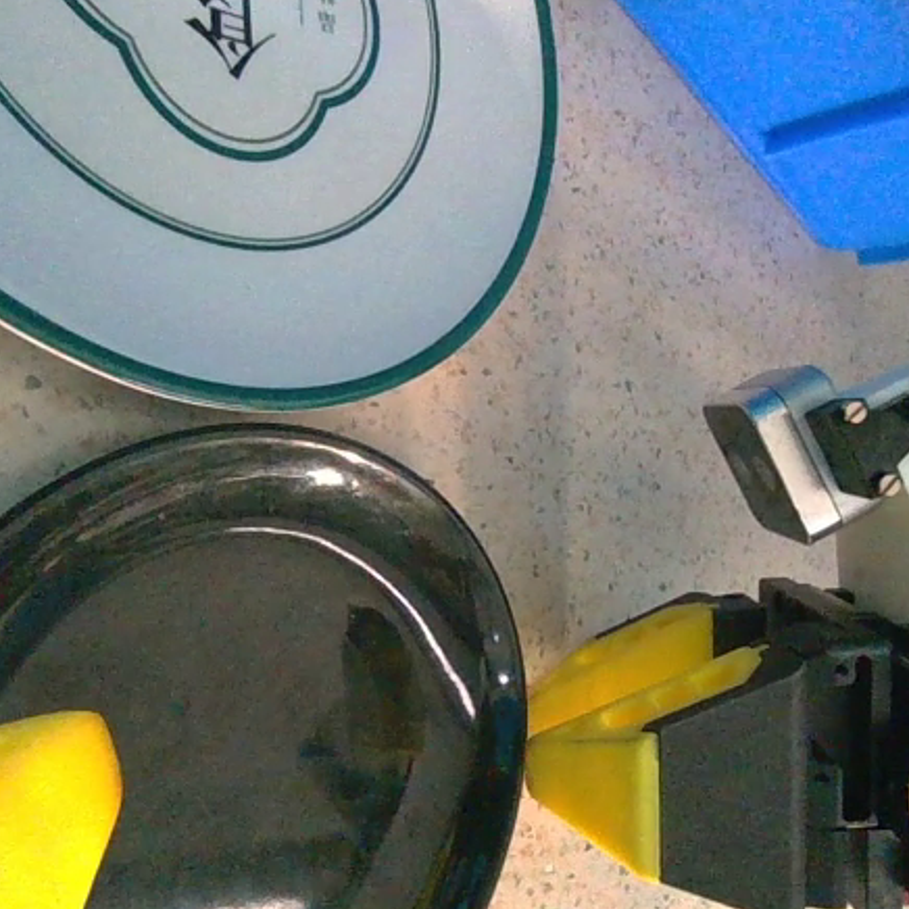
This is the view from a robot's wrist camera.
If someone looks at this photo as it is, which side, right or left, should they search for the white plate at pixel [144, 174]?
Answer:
left
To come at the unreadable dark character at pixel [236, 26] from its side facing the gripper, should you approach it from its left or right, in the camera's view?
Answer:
right
